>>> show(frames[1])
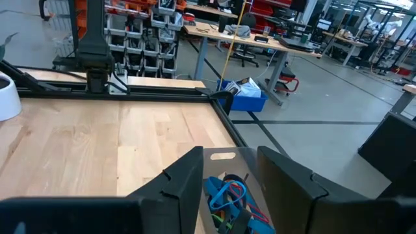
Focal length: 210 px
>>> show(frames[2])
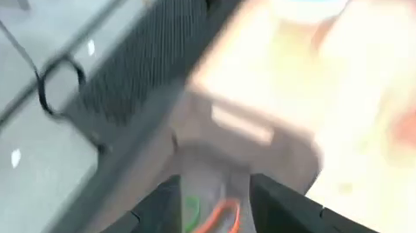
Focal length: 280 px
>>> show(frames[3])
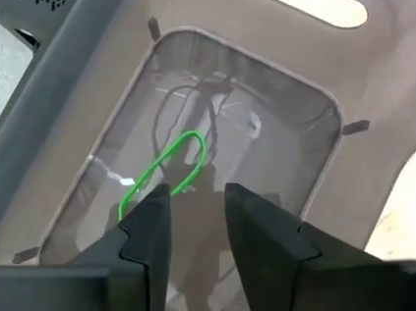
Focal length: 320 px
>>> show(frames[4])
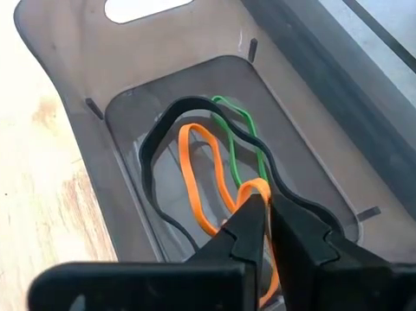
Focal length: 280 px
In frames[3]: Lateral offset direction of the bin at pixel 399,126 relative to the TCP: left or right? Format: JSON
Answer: {"value": "right"}
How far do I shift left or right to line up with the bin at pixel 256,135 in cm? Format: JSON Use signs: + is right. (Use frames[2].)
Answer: {"right_cm": 5}
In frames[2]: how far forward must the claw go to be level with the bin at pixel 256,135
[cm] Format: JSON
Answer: {"value_cm": 13}
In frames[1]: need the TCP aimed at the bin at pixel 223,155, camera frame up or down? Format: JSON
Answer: {"value": "down"}
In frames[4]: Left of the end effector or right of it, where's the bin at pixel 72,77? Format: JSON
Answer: {"value": "left"}
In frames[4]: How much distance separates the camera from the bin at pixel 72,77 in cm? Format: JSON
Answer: {"value_cm": 16}
